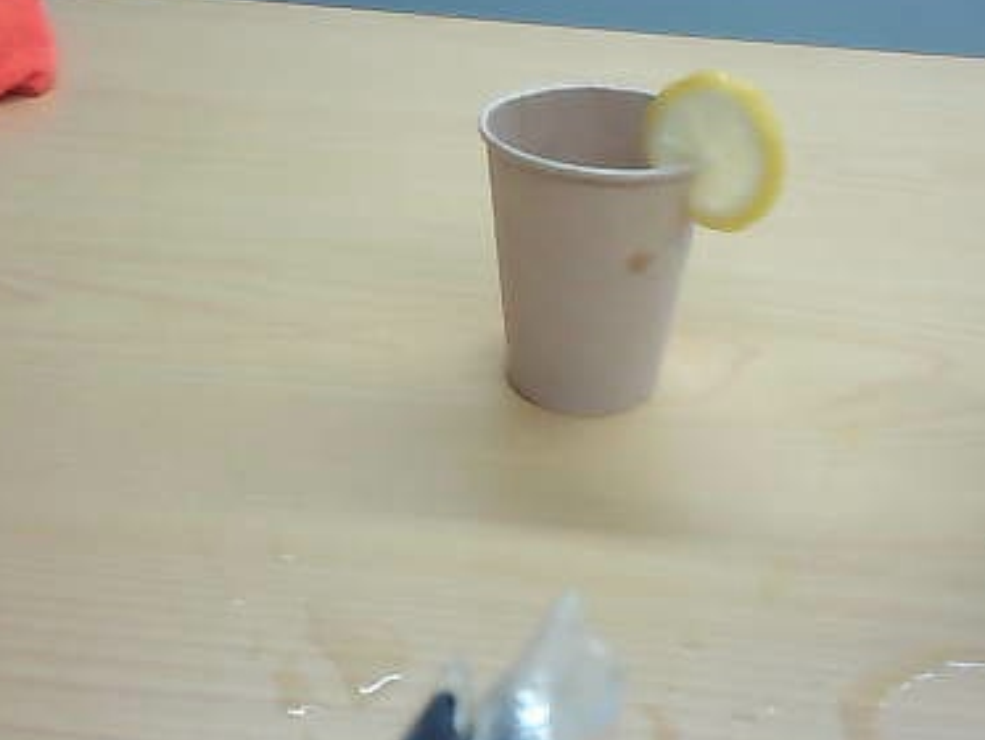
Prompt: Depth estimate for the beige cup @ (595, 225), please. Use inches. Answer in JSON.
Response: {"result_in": 14.1}

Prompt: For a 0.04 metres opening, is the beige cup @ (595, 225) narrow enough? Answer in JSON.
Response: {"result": false}

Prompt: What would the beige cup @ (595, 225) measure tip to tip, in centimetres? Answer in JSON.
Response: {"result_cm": 11.1}

